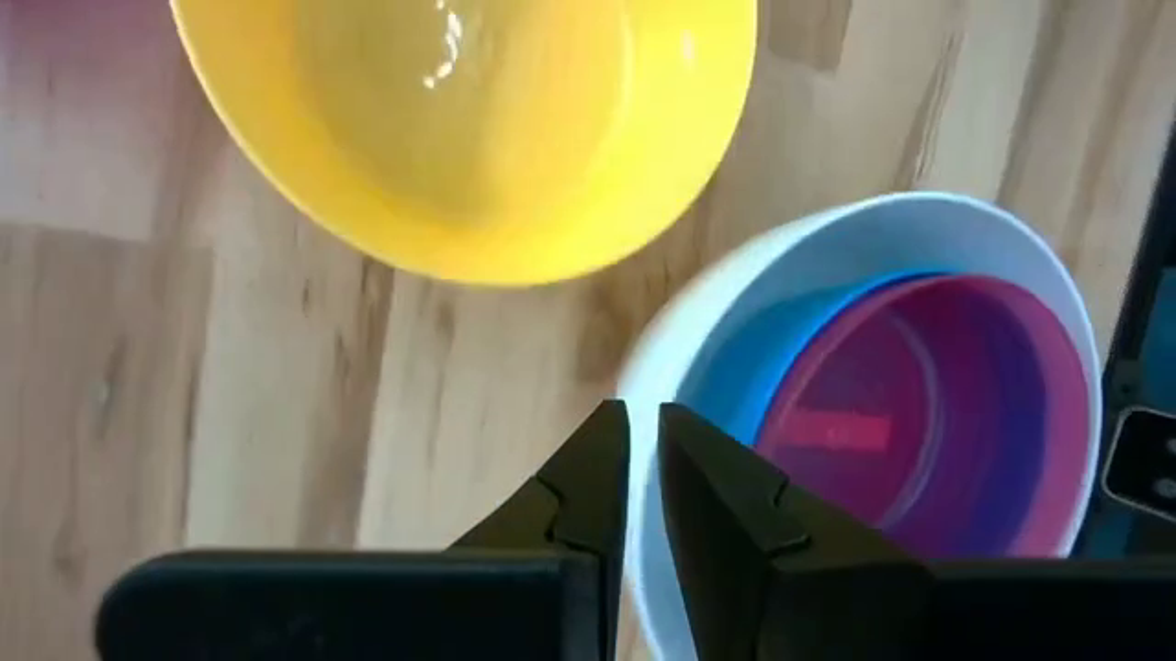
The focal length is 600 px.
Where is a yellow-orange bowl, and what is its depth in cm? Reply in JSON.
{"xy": [491, 134], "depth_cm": 17.1}
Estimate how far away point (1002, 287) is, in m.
0.177
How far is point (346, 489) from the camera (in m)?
0.175
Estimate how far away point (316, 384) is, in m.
0.169
